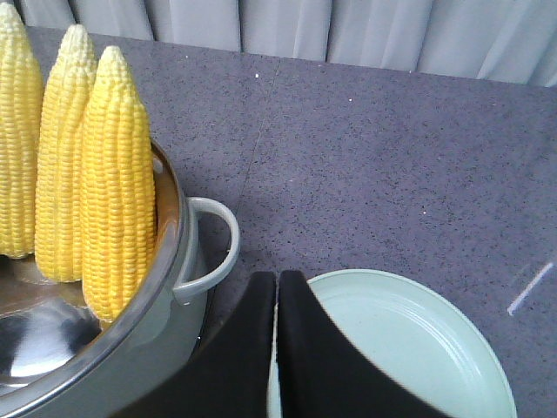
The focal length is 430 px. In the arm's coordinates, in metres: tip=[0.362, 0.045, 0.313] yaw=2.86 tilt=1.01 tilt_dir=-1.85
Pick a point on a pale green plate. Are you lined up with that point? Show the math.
Pale green plate: pixel (414, 335)
Going straight down, the gripper lands: below the picture
Offset right in the picture ≈ 0.119 m
Offset up in the picture ≈ 0.076 m
Picture right, in the arm's axes = (cos(yaw), sin(yaw)) = (cos(2.86), sin(2.86)) = (-0.961, 0.278)
Picture up, in the arm's axes = (-sin(yaw), cos(yaw)) = (-0.278, -0.961)
Move = offset right × picture right + offset up × picture up = 0.119 × (-0.961, 0.278) + 0.076 × (-0.278, -0.961) = (-0.135, -0.040) m
New position = tip + move = (0.362, 0.045) + (-0.135, -0.040) = (0.227, 0.005) m
Length of the move = √((-0.135)² + (-0.040)²) = 0.141 m
Lined up (within 0.02 m)? 0.141 ≥ 0.02, so no
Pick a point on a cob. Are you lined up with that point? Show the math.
Cob: pixel (70, 82)
Going straight down, the gripper lands: below the picture
Offset right in the picture ≈ -0.139 m
Offset up in the picture ≈ 0.188 m
Picture right, in the arm's axes = (cos(yaw), sin(yaw)) = (cos(2.86), sin(2.86)) = (-0.961, 0.278)
Picture up, in the arm's axes = (-sin(yaw), cos(yaw)) = (-0.278, -0.961)
Move = offset right × picture right + offset up × picture up = -0.139 × (-0.961, 0.278) + 0.188 × (-0.278, -0.961) = (0.081, -0.219) m
New position = tip + move = (0.362, 0.045) + (0.081, -0.219) = (0.443, -0.174) m
Length of the move = √(0.081² + (-0.219)²) = 0.233 m
Lined up (within 0.02 m)? 0.233 ≥ 0.02, so no
